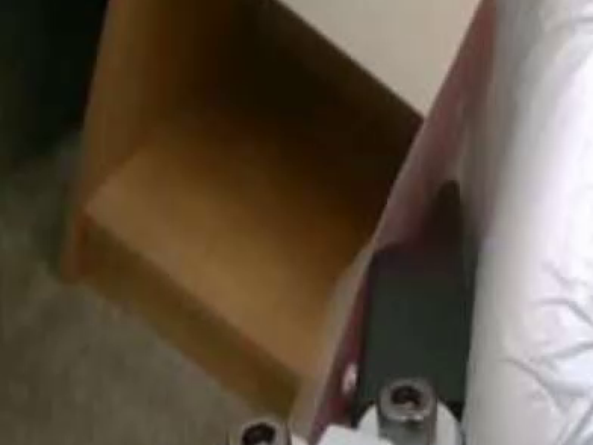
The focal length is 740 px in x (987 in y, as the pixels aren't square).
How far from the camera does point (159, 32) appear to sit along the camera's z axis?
0.55 meters

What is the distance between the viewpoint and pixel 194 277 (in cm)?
59.7

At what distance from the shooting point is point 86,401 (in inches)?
22.79

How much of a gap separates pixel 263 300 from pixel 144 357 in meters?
0.10

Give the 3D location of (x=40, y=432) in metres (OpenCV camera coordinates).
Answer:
(-0.177, 0.111, 0.559)

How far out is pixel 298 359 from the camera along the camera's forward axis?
0.59 metres

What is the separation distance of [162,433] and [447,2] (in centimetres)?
32.9

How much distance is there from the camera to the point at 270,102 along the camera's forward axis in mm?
743

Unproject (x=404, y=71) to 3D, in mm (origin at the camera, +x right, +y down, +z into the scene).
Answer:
(65, -67, 435)

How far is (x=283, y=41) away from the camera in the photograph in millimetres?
771

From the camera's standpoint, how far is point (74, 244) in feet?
1.98

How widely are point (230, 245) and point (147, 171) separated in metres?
0.08

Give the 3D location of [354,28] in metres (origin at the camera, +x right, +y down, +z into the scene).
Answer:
(0.035, -0.086, 0.437)

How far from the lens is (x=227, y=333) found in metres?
0.59

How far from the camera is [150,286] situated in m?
0.60
